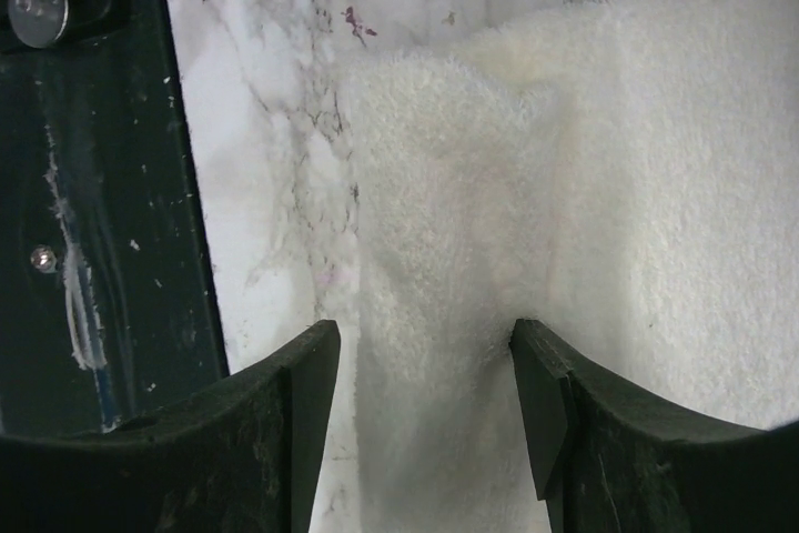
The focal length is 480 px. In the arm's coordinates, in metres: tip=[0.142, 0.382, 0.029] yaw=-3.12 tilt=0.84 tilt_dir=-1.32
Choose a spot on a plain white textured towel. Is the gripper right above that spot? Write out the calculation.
Plain white textured towel: pixel (634, 161)
Going straight down, the gripper lands at: (430, 326)
Error right in the image ≈ 0.061 m
Error up in the image ≈ 0.051 m
Image right, in the arm's axes = (cos(yaw), sin(yaw)) = (cos(-3.12), sin(-3.12)) = (-1.000, -0.022)
Image up, in the arm's axes = (-sin(yaw), cos(yaw)) = (0.022, -1.000)
Move = error right · image right + error up · image up = 0.061 · (-1.000, -0.022) + 0.051 · (0.022, -1.000) = (-0.060, -0.052) m
Goal = tip + move = (0.142, 0.382) + (-0.060, -0.052) = (0.082, 0.330) m
Distance to move = √((-0.060)² + (-0.052)²) = 0.079 m
Lined up (within 0.02 m)? 0.079 ≥ 0.02, so no
